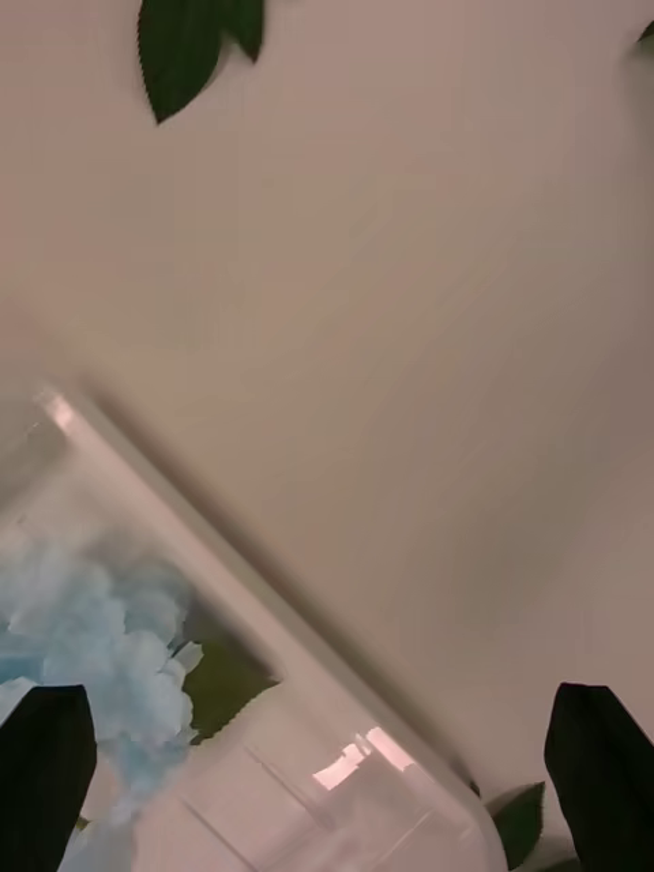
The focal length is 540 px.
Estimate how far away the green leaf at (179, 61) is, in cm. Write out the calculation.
Physical size ≈ 4.2 cm
Endpoints: (141, 61), (217, 61)
Size in the image = 217 − 141 = 76 px
Distance = focal length × physical size ÷ size in the image = 540 × 4.2 ÷ 76 = 29.8 cm
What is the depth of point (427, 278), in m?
0.313
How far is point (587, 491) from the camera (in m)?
0.323
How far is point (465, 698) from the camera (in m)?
0.323
